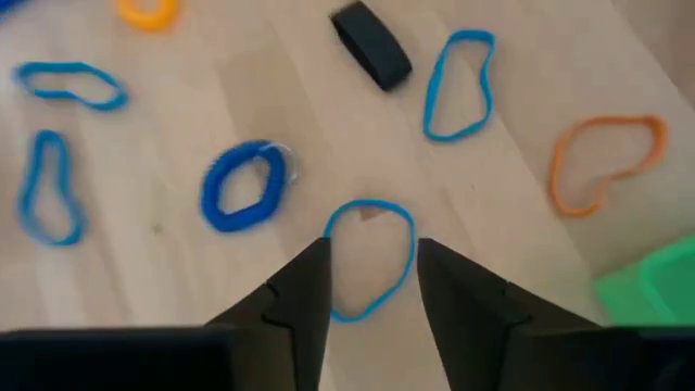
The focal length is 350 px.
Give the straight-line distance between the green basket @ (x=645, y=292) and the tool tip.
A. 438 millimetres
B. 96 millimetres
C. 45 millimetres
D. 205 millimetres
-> B.
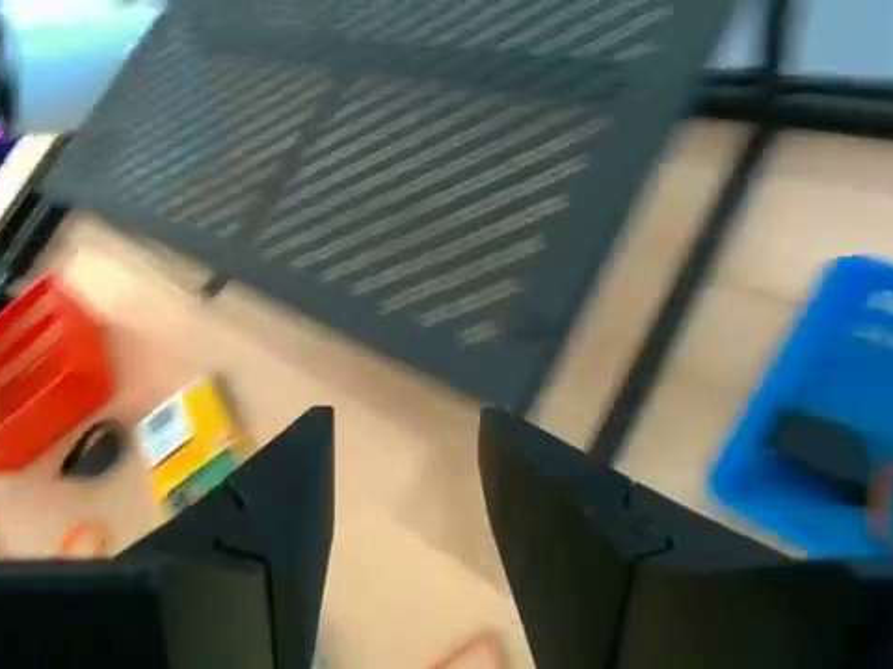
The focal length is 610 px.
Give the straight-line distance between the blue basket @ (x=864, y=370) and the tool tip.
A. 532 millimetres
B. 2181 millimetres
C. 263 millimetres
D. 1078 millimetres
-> C.
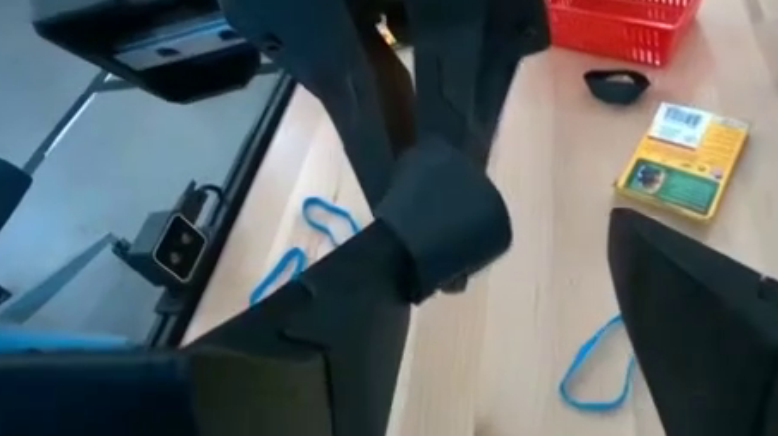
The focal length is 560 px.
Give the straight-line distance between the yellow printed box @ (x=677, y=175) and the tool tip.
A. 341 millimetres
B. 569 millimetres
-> A.
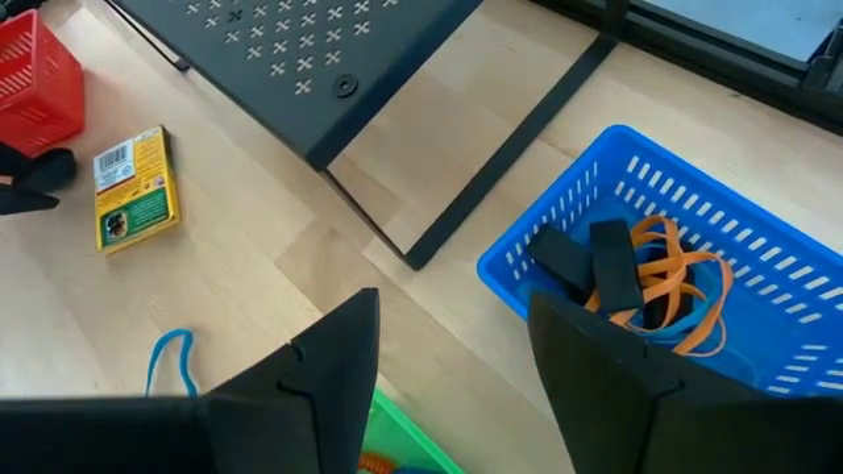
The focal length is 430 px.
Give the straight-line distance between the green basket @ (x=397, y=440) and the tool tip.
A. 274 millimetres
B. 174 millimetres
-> B.
